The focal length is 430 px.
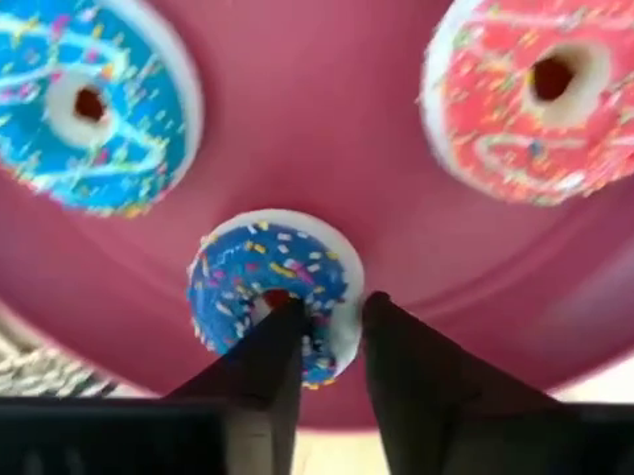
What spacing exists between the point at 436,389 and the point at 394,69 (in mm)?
66

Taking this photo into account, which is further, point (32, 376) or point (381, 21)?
point (32, 376)

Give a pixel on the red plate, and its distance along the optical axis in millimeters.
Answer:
(318,157), 103 millimeters

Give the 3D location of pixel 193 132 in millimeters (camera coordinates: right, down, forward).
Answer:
(-28, -23, 94)

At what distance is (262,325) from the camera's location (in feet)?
0.273

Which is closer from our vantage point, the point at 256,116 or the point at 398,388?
the point at 398,388

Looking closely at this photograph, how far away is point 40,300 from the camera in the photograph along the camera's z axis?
11.0 cm

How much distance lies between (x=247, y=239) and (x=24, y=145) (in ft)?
0.169

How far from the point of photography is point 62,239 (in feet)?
0.367

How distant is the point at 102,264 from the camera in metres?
0.113

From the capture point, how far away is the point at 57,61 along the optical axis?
0.082 m

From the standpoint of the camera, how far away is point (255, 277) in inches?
3.86

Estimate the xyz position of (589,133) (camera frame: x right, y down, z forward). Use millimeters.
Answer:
(51, -20, 83)

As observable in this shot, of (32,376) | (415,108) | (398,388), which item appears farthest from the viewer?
(32,376)

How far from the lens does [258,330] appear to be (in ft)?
0.266

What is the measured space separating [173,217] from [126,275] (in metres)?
0.021

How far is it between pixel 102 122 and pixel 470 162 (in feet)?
0.256

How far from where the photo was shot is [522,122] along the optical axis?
0.082 metres
